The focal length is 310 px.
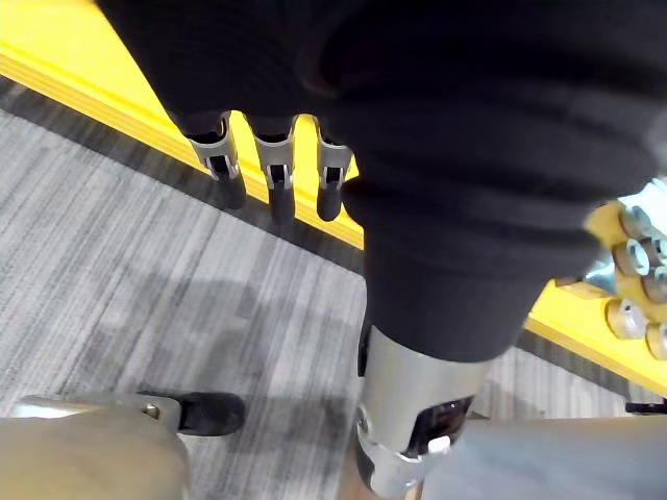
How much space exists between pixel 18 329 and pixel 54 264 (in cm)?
10.7

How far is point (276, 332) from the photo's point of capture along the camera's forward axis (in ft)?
1.98

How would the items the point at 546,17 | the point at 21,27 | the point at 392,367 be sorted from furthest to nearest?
the point at 21,27 > the point at 392,367 > the point at 546,17

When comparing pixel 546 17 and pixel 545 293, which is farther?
pixel 545 293

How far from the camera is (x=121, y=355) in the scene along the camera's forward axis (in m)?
0.50

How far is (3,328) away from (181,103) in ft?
1.96

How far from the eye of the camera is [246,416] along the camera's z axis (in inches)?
21.35

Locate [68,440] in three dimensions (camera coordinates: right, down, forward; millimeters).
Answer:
(-178, 118, 204)

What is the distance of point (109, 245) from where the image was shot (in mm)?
539

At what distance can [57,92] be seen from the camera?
43.7 centimetres

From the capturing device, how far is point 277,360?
1.934ft

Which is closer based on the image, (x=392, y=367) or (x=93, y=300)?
(x=392, y=367)

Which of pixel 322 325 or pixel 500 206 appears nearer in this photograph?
pixel 500 206

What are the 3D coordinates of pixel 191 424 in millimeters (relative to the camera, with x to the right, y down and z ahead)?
(-239, 264, 503)

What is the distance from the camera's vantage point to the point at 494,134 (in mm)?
50

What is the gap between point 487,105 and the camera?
0.156ft

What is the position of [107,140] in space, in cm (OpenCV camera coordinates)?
(-43.6, -22.4, 58.8)

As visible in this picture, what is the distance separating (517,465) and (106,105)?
711mm

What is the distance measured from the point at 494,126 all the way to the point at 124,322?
2.002 feet

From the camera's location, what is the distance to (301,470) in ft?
1.81

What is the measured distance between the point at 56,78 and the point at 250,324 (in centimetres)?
45.0

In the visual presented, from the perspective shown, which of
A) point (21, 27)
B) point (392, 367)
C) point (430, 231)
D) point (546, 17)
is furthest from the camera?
point (21, 27)

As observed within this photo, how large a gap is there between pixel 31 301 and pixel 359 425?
598mm
